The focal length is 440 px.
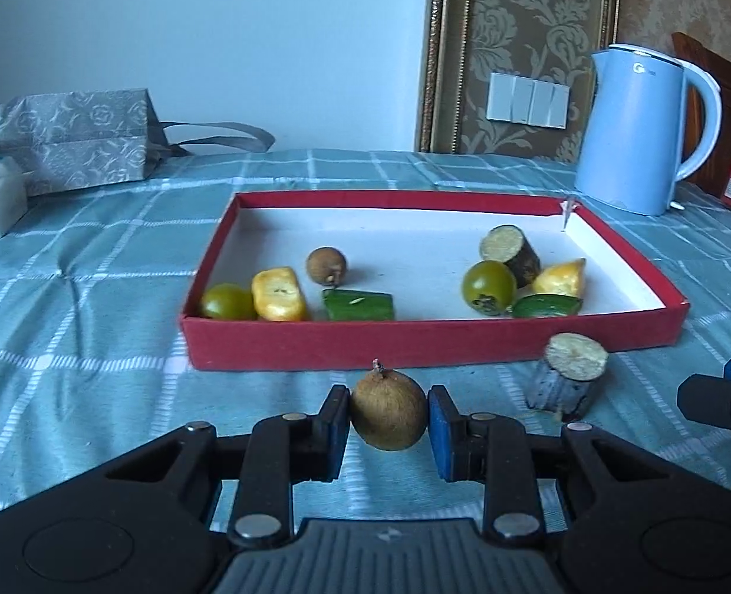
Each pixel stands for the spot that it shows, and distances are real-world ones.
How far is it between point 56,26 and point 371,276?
0.81 meters

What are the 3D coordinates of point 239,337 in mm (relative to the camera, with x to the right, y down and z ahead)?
(-61, 19, 207)

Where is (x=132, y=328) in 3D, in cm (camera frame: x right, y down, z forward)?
(-14.4, 2.0, 24.6)

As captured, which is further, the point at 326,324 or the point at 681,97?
the point at 681,97

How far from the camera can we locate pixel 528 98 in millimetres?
719

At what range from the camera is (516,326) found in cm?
21.6

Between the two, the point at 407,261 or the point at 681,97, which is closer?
the point at 407,261

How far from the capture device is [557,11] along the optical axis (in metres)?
0.64

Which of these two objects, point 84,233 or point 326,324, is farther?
point 84,233

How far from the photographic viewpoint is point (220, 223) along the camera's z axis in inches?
11.84

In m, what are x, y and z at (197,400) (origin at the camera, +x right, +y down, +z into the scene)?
(-0.083, 0.051, 0.203)

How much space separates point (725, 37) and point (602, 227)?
1072 mm

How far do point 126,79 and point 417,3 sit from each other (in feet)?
1.74

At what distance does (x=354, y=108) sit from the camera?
0.72m

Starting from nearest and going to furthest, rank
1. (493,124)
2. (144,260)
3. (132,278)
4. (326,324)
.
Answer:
(326,324) → (132,278) → (144,260) → (493,124)

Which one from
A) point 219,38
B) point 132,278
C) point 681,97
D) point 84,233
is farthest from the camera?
point 219,38

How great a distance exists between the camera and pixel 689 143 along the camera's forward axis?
0.76 meters

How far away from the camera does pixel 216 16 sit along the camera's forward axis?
612 millimetres

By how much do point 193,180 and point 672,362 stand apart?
0.52 metres

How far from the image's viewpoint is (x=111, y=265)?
1.023 feet

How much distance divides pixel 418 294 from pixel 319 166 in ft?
1.07

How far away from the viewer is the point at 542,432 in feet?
0.64

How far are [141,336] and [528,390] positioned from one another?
221mm
